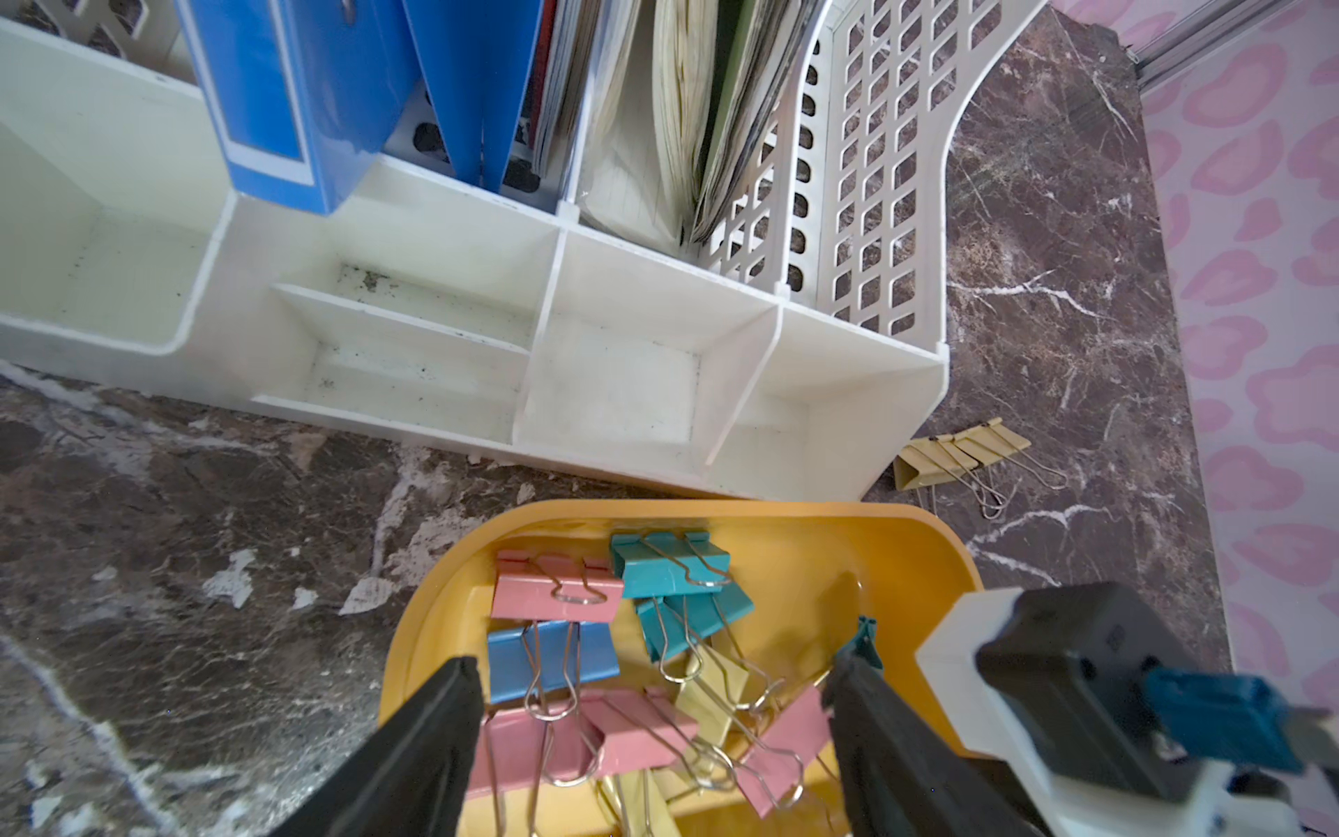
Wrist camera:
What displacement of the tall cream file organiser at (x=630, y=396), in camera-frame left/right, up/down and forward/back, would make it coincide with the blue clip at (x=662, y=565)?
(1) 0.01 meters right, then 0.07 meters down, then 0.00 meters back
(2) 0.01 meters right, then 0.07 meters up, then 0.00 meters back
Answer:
1
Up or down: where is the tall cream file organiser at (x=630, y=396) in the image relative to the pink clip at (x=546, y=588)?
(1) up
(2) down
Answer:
1
